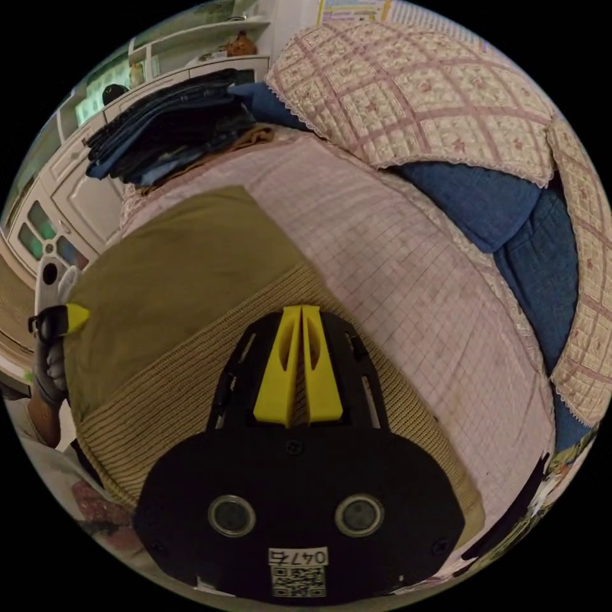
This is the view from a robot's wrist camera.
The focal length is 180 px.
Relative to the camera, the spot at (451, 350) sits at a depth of 21.3cm.
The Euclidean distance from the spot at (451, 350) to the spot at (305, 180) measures 41.2cm.
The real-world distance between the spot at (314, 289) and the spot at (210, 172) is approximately 42.0cm.
